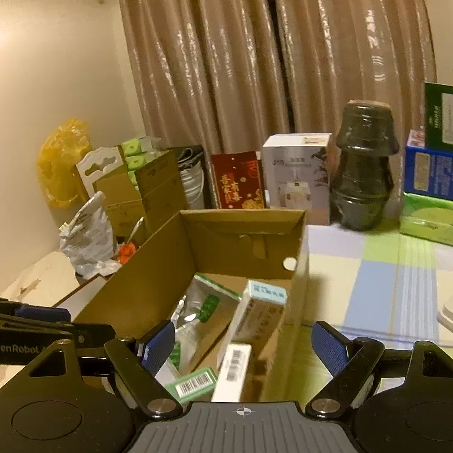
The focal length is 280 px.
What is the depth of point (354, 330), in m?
0.356
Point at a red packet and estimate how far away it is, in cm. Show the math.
Pixel: (239, 179)
Endpoints: (215, 184), (261, 179)
Size in the image = sqrt((261 - 215)^2 + (184 - 179)^2) = 46 px
Real size: about 10.6 cm
Distance = focal length * real size / size in the image = 280 * 10.6 / 46 = 64.5 cm
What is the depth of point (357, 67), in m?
1.100
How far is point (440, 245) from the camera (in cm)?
46.7
